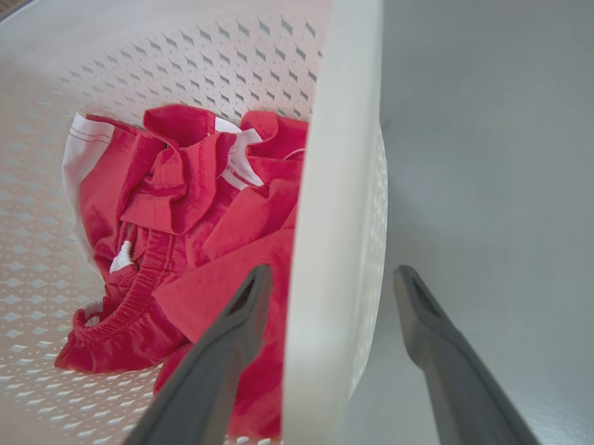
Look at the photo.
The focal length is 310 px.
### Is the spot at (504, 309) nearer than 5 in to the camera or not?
no

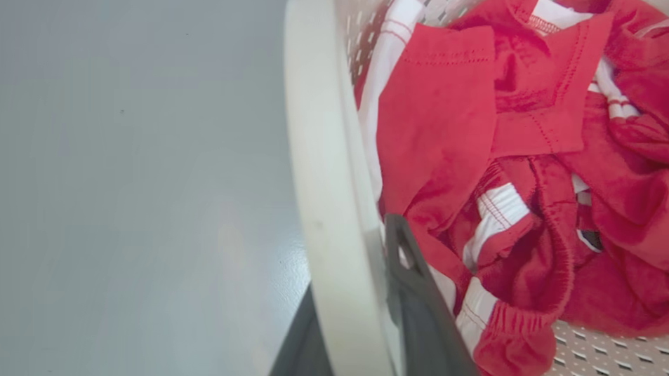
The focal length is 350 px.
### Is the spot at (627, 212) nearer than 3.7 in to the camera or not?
no

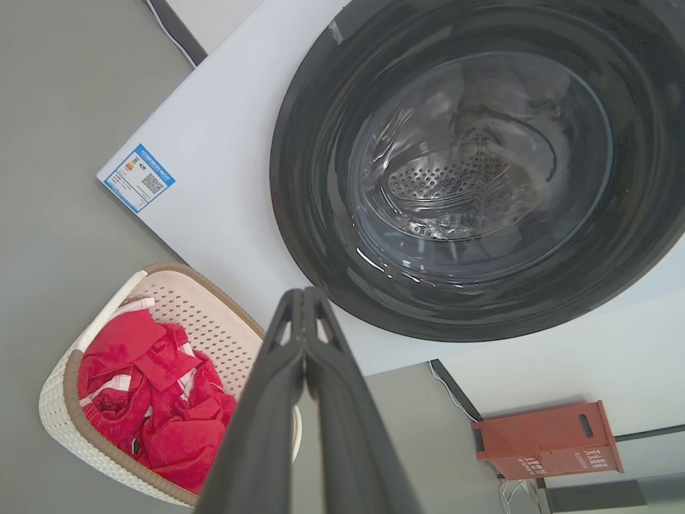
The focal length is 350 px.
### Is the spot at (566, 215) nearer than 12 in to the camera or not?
no

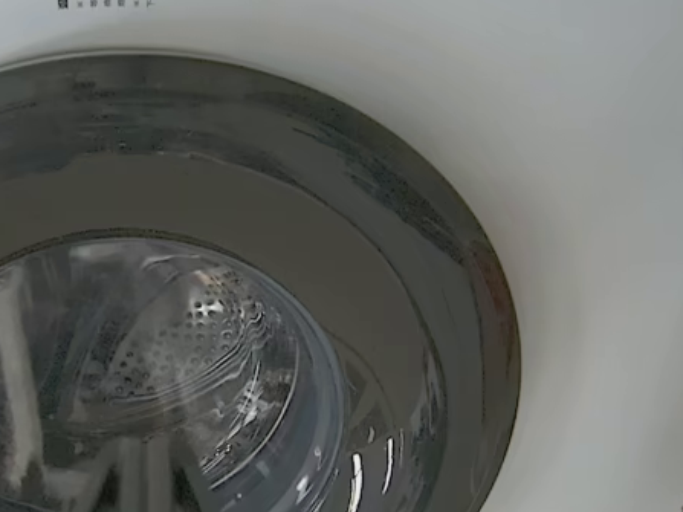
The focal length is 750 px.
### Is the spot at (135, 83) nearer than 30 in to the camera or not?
yes

